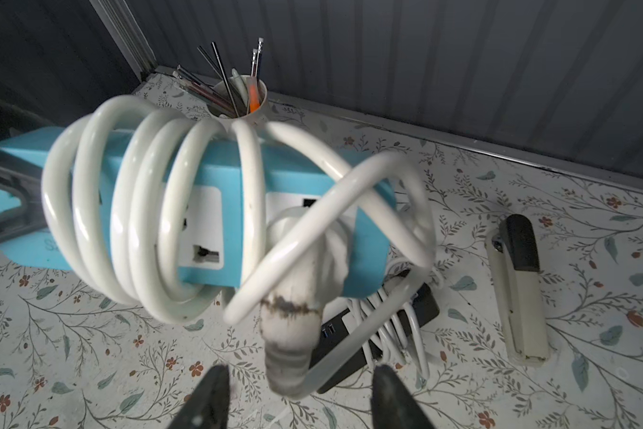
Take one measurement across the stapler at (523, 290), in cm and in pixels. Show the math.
Real size ≈ 4.8 cm
Edges: (496, 296), (539, 287)
Apparent size = √((539 - 496)² + (296 - 287)²) = 44 px
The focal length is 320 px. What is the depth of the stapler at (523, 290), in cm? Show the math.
Depth = focal length · real size / apparent size = 320 · 4.8 / 44 = 34.9 cm
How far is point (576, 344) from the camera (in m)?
0.349
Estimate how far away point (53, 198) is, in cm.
10.3
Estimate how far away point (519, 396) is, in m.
0.333
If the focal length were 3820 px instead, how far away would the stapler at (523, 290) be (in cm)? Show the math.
Depth = focal length · real size / apparent size = 3820 · 4.8 / 44 = 416.7 cm
